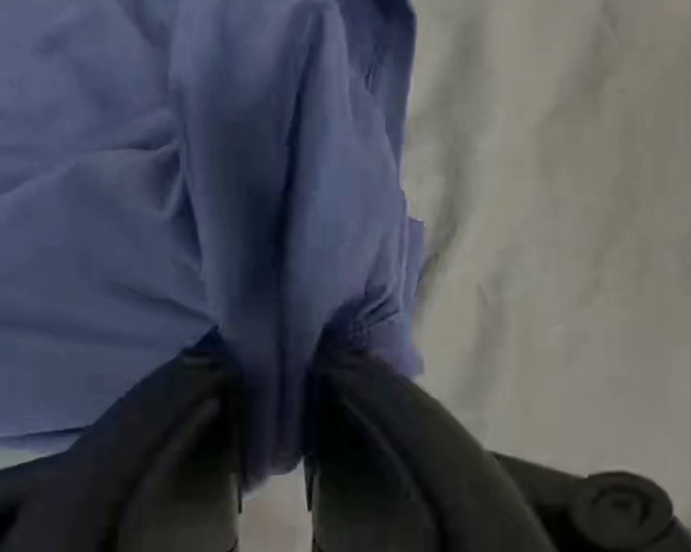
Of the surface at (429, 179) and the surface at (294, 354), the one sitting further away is the surface at (429, 179).
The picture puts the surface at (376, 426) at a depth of 8 cm.
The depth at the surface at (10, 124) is 17 cm.
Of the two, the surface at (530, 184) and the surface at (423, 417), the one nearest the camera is the surface at (423, 417).
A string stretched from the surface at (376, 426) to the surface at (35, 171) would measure 18 cm.
